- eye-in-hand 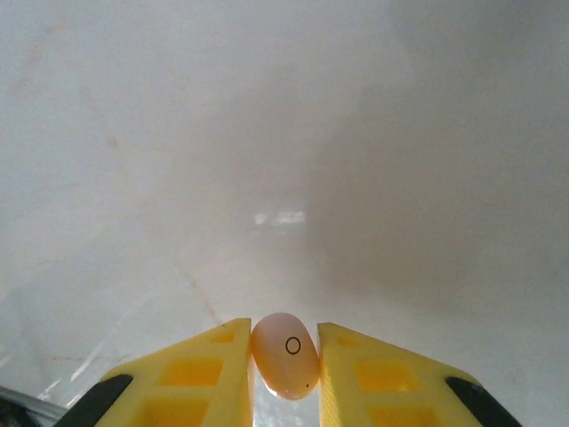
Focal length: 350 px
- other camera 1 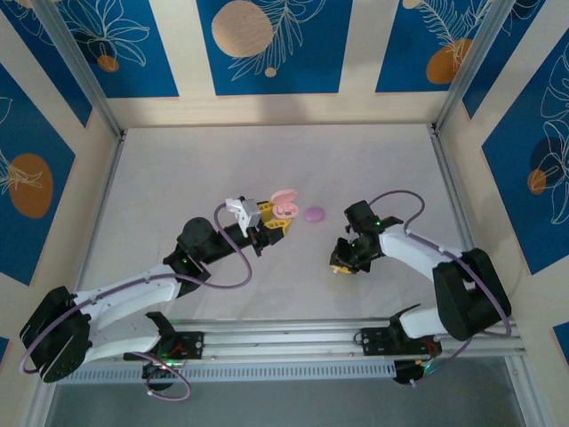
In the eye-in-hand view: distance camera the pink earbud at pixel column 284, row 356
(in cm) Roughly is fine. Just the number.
8
